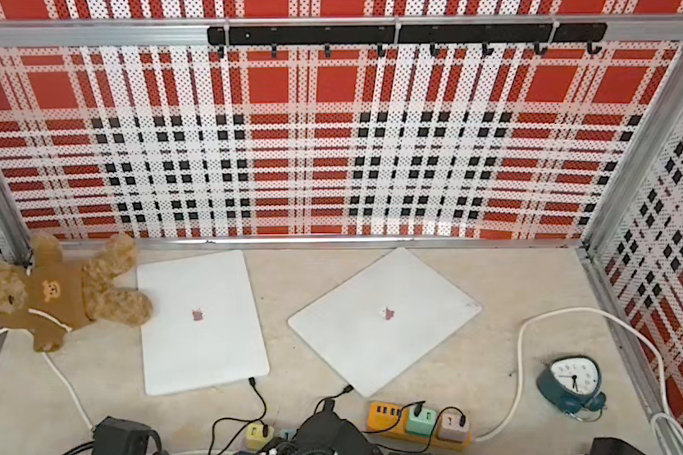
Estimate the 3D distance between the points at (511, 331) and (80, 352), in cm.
77.7
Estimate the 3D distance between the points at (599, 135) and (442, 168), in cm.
28.0
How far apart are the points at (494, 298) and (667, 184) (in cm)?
34.8
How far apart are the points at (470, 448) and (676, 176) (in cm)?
59.1
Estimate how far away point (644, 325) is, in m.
1.119
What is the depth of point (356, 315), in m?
1.122
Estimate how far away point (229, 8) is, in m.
0.904
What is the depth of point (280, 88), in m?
1.018
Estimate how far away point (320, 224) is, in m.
1.276
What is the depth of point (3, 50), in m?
0.947
